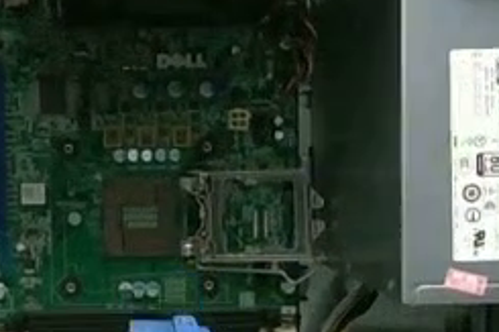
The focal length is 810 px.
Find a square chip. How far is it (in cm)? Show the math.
Location: (141, 206)
Endpoints: (142, 178), (142, 255)
Apparent size = 255 - 178 = 77 px
Actual size ~ 4.1 cm
Depth = focal length * actual size / apparent size = 810 * 4.1 / 77 = 43.1 cm
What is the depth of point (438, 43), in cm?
29.2
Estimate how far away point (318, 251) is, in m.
0.41
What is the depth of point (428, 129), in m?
0.29
